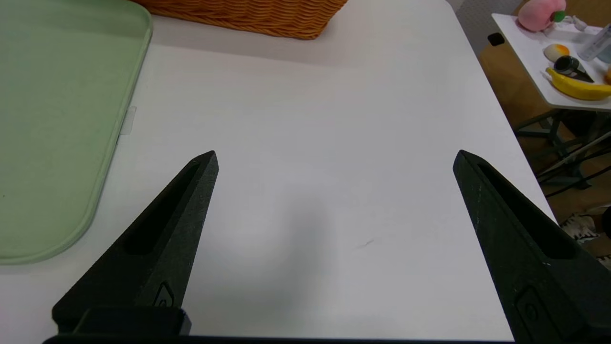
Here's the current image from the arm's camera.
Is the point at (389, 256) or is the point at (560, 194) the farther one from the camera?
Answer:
point at (560, 194)
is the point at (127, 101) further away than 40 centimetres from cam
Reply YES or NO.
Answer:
NO
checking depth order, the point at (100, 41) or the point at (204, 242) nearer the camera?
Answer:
point at (204, 242)
